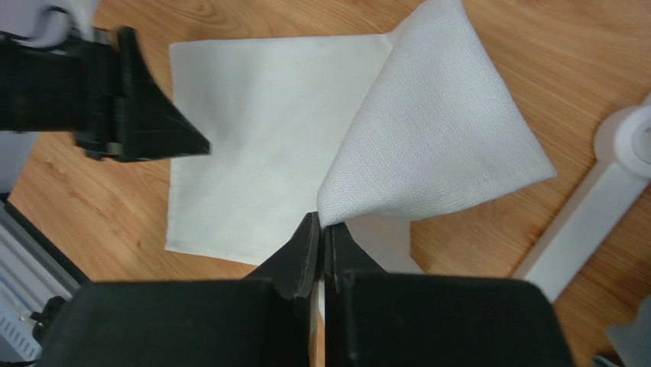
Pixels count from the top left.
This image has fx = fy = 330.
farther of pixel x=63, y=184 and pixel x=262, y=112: pixel x=63, y=184
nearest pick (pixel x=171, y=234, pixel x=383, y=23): pixel x=383, y=23
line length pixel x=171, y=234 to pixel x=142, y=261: 0.06 m
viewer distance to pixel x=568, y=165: 0.28 m
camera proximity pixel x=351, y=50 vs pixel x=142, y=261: pixel x=351, y=50
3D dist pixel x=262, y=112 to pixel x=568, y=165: 0.29 m
